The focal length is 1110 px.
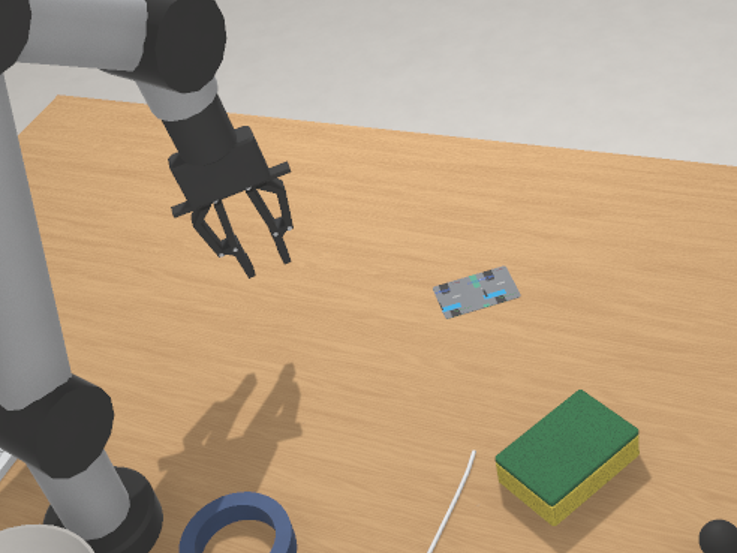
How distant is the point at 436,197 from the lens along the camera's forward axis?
1.356m

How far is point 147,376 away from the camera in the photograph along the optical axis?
121.7cm

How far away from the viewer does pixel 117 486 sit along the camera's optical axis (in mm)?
1021

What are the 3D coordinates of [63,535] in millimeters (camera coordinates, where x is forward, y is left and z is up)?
(966, 266, -226)

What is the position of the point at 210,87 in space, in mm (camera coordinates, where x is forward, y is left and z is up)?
(969, 138, 165)

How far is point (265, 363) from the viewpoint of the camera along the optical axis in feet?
3.938

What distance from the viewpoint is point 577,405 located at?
103.8 cm

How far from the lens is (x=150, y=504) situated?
1.044 m

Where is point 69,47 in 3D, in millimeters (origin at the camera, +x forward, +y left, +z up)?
(830, 225, 172)

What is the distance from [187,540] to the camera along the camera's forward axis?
3.341 ft

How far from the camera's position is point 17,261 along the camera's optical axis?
0.843m

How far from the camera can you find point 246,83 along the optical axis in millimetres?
2836
